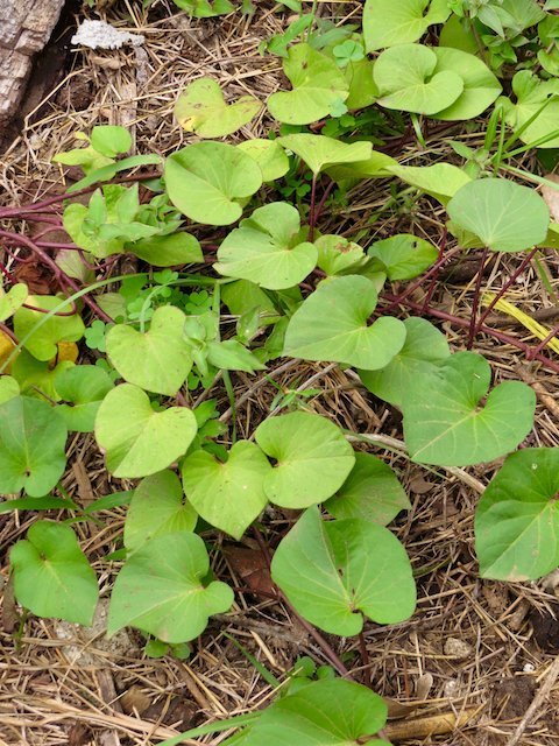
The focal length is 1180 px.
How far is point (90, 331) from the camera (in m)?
0.890
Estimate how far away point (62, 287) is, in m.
0.912
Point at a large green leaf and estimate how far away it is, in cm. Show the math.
Pixel: (344, 574)
Endpoints: (276, 549), (415, 599)
Apparent size = sqrt((415 - 276)^2 + (599 - 549)^2) = 148 px
Physical size ≈ 9.5 cm
Distance from the camera = focal length * physical size / apparent size = 1180 * 9.5 / 148 = 75.7 cm
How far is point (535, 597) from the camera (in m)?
0.823
